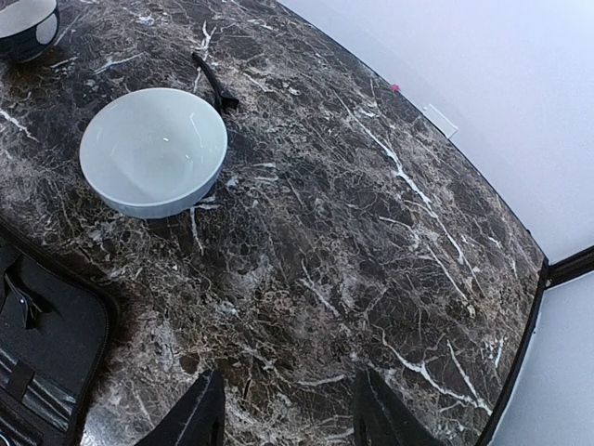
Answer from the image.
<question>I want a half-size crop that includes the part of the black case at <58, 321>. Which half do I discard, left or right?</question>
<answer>Right.</answer>
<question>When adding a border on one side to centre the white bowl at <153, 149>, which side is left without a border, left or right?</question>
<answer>Right.</answer>
